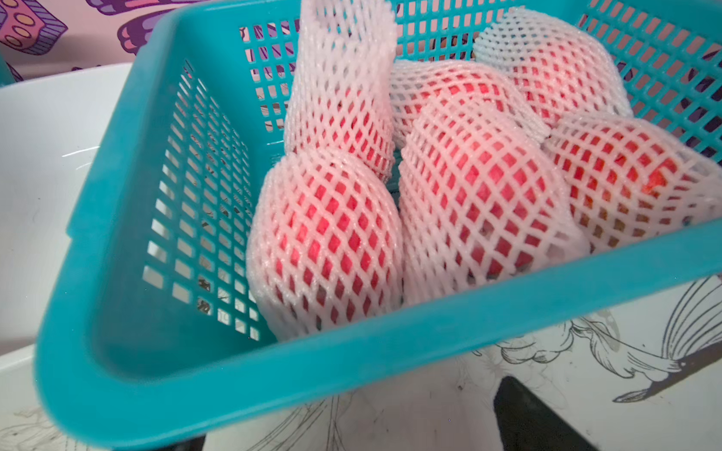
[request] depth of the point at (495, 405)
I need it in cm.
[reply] Approx. 9.8 cm
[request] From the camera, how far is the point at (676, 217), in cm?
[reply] Approx. 13.0 cm
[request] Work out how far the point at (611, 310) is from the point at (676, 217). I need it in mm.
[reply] Approx. 76 mm
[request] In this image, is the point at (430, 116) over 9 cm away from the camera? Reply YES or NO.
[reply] YES
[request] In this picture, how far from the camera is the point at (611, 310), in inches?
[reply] Approx. 7.2 in
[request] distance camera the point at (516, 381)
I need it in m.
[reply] Approx. 0.089 m
